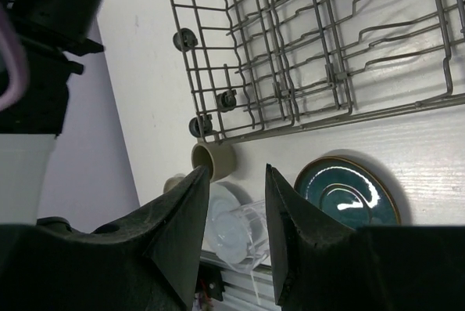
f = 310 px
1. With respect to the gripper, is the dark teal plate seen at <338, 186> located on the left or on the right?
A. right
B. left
A.
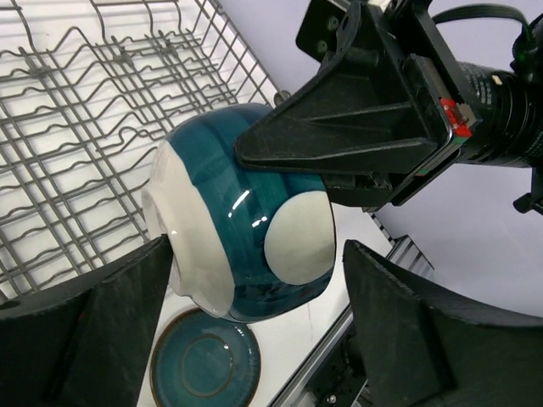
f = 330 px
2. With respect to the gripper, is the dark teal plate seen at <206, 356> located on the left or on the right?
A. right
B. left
B.
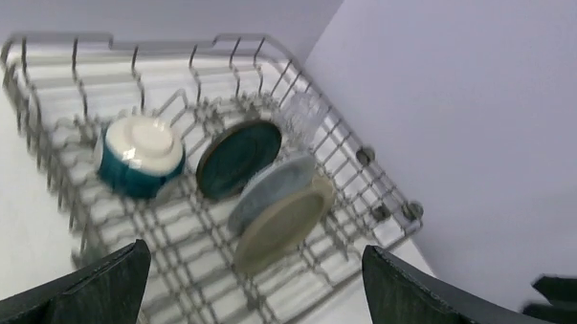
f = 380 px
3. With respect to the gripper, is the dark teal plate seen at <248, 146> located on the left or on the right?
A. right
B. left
B.
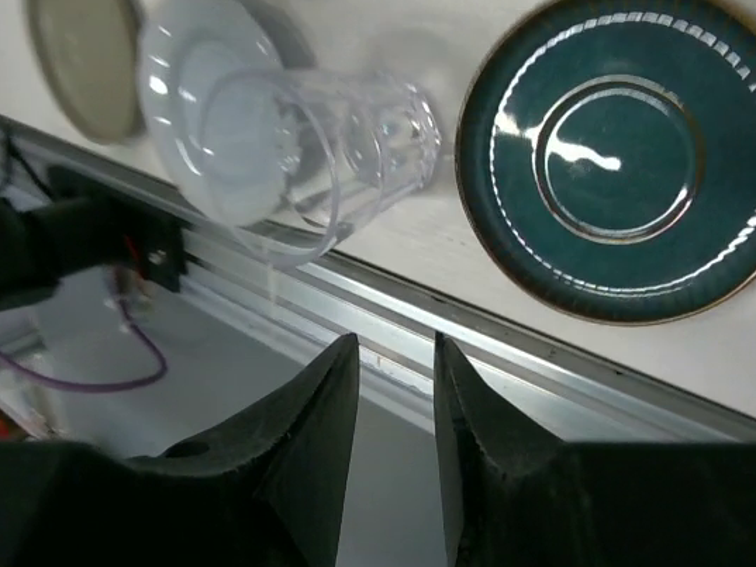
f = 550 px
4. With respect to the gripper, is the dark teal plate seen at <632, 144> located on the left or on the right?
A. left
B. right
B.
